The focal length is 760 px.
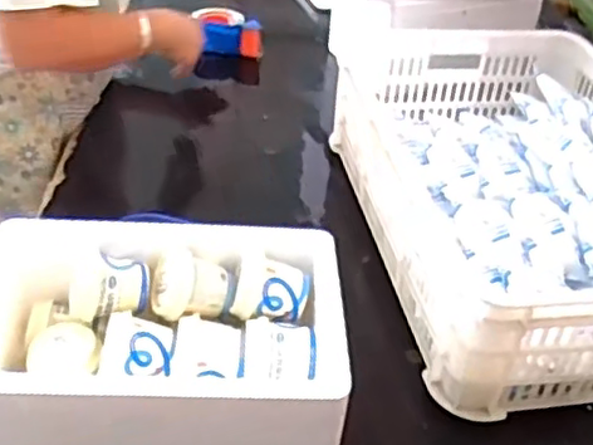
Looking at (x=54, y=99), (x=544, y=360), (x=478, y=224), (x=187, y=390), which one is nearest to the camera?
(x=187, y=390)

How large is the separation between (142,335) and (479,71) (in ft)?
2.42

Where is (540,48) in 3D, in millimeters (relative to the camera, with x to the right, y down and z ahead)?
(377, -268, 1163)

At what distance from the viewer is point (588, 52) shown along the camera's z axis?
1123 millimetres

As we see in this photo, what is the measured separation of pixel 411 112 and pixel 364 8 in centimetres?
19.6

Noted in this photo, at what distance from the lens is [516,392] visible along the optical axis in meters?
0.81

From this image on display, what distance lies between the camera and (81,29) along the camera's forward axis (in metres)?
1.01

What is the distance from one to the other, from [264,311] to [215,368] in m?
0.07

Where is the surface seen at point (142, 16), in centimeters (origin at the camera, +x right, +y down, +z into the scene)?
(-21.3, -28.5, 105.7)

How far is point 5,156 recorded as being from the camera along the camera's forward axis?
1.14 meters

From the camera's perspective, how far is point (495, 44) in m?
1.19

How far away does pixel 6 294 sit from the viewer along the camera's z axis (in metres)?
0.76

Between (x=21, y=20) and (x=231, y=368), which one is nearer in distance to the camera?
(x=231, y=368)

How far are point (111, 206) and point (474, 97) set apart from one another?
673mm

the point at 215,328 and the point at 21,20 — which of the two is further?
the point at 21,20

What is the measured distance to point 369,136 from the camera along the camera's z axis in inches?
40.02

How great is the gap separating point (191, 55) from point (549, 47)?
547mm

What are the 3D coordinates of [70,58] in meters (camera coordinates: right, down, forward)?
(-0.301, -0.220, 1.022)

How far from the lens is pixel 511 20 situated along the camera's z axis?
4.421 feet

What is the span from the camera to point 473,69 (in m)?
1.21

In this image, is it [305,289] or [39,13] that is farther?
[39,13]

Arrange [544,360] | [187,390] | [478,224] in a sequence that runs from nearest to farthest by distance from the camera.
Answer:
[187,390], [544,360], [478,224]

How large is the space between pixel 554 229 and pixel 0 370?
64.5cm
